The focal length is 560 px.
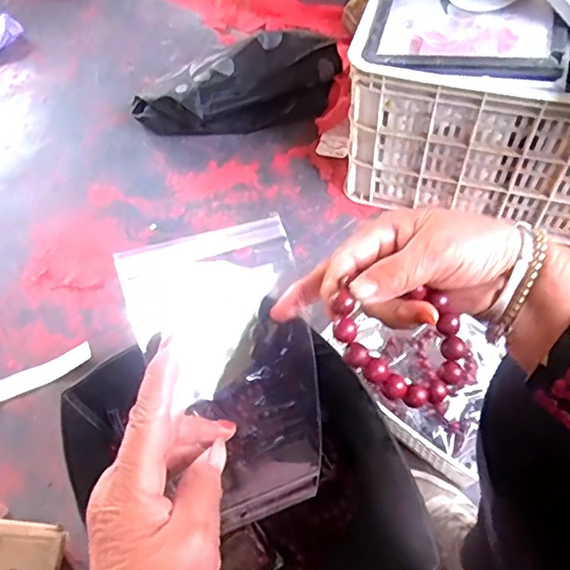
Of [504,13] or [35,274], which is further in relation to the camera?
[35,274]

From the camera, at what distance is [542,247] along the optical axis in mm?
330

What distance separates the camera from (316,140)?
1.186 meters

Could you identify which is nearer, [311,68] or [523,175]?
[523,175]

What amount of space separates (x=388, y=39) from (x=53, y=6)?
1178 millimetres

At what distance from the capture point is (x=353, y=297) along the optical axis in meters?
0.309

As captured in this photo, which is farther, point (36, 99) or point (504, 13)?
point (36, 99)

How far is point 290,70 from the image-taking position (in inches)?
46.59

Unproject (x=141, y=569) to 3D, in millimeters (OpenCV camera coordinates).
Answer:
(-61, 121, 239)

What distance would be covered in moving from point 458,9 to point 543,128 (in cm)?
24.5

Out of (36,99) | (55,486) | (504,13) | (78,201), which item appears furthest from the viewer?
(36,99)

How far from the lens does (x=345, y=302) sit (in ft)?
1.020

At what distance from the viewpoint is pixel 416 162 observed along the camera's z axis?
98.0 centimetres

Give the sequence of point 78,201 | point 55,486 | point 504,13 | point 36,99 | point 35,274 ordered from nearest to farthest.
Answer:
point 55,486 < point 504,13 < point 35,274 < point 78,201 < point 36,99

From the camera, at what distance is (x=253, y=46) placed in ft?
3.988

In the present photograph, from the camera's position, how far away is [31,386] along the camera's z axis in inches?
35.39

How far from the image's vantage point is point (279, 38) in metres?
1.232

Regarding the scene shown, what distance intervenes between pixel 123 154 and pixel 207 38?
45.0 cm

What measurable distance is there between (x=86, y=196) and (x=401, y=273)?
99.4cm

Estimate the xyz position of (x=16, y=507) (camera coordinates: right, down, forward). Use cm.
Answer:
(-37.5, 31.1, 78.4)

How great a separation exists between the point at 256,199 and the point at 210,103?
0.730 feet

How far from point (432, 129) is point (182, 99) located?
0.497 metres

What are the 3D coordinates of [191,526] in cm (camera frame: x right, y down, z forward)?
(-4.3, 11.0, 25.5)
